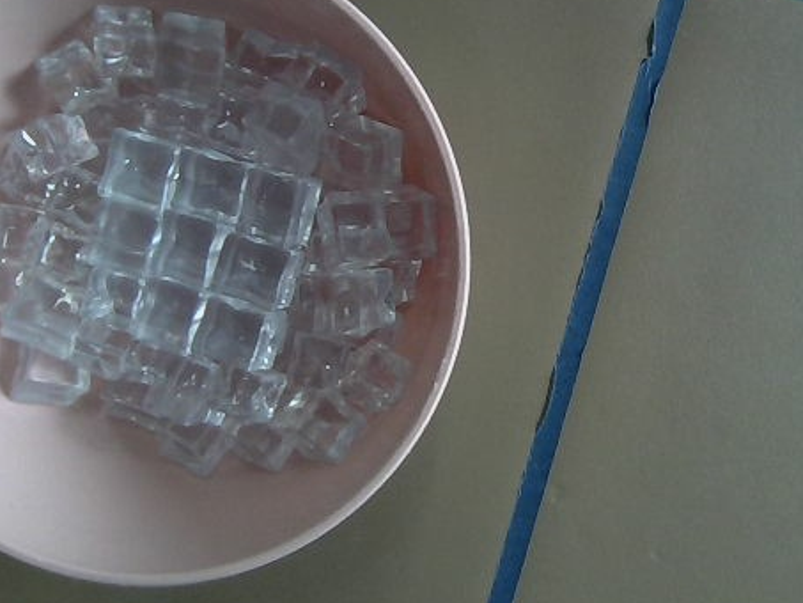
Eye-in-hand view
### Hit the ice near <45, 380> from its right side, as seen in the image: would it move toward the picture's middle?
no

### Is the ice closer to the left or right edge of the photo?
left

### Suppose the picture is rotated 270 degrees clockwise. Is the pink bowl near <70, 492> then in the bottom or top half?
bottom

